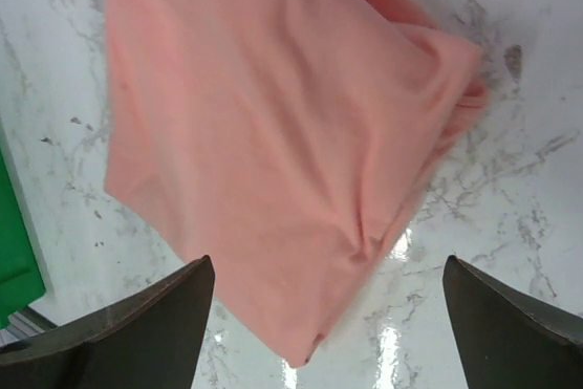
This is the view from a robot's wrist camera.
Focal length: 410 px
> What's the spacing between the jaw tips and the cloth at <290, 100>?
9.7cm.
